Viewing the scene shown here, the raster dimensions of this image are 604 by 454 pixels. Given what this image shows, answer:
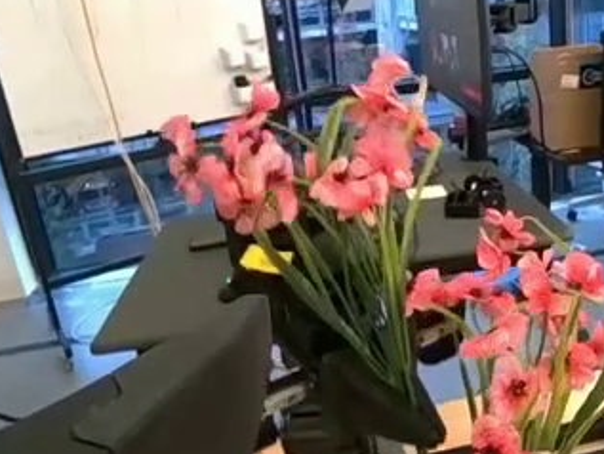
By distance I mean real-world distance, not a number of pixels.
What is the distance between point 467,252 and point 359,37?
2.646 metres

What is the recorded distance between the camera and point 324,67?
3.374 m

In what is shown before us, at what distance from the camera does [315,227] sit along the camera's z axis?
37.8 cm

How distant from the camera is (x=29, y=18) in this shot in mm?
2674

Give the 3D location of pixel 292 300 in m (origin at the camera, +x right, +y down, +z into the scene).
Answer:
(-0.004, 0.046, 0.397)

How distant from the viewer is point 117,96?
2.859 metres

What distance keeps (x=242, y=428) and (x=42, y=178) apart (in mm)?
3045

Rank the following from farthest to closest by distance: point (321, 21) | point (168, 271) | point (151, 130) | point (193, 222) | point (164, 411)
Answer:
1. point (321, 21)
2. point (151, 130)
3. point (193, 222)
4. point (168, 271)
5. point (164, 411)

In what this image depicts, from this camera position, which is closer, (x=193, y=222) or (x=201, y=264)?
(x=201, y=264)

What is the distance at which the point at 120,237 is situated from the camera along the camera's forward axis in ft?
10.658

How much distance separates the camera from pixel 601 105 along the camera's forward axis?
2.084 m

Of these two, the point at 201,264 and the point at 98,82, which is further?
the point at 98,82

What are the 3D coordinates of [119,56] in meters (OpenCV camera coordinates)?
(-0.777, -0.741, 2.817)

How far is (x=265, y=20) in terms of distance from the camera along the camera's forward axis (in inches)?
117.98

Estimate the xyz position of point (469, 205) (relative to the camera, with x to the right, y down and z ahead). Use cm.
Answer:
(30.5, -4.0, 109.4)

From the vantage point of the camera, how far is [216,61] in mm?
2962

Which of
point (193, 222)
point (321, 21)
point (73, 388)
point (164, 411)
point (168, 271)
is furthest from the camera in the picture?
point (321, 21)

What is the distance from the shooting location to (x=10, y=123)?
2.771 meters

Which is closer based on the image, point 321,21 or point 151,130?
point 151,130

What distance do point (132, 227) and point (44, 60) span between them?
0.890 m

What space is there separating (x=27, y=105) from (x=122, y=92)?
0.377 metres

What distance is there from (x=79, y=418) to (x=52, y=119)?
296.1 centimetres

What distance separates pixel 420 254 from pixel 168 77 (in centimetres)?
221.1
